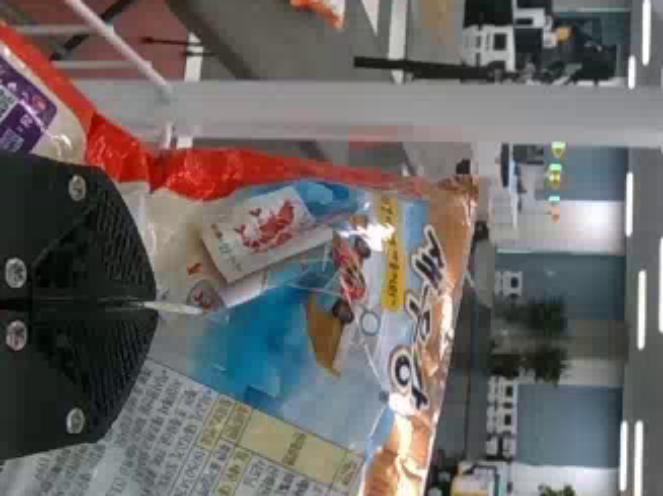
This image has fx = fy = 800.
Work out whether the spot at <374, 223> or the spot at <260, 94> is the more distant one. spot at <260, 94>
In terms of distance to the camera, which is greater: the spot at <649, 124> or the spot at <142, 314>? spot at <649, 124>
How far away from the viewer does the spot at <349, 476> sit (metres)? 0.181
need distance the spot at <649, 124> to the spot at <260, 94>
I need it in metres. 0.133
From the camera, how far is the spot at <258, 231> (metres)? 0.188
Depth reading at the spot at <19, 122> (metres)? 0.174
